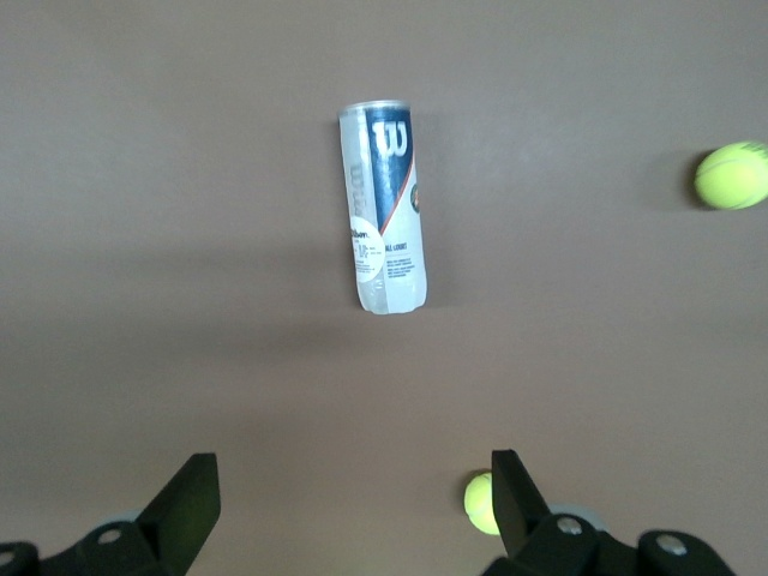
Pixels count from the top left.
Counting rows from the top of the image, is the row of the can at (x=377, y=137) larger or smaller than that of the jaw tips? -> The row number is smaller for the can at (x=377, y=137).
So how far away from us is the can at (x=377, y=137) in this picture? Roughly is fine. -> About 437 mm from the camera.
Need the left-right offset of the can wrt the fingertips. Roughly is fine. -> From here, 5 mm to the right.
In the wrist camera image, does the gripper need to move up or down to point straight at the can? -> Up, toward the can.
